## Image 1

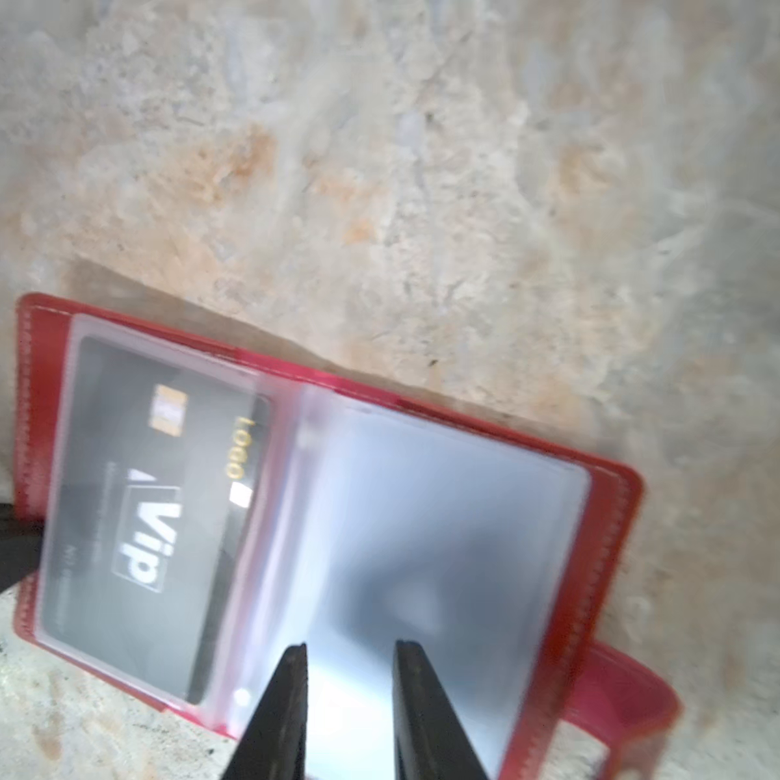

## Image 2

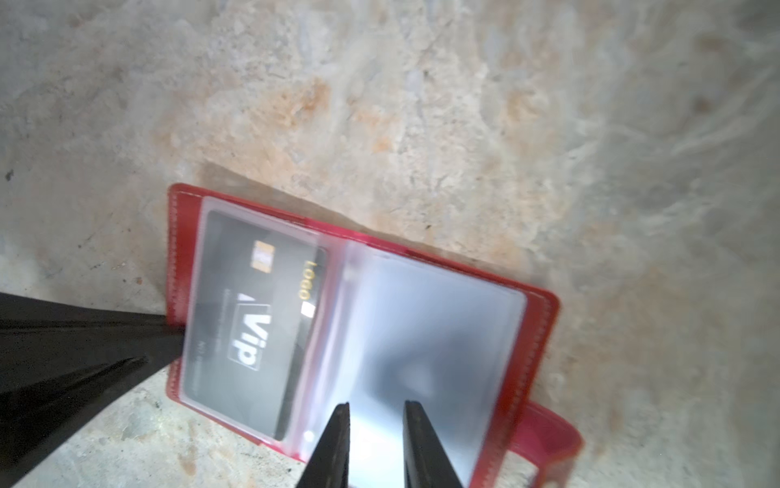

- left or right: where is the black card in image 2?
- left
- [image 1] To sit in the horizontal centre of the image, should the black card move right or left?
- right
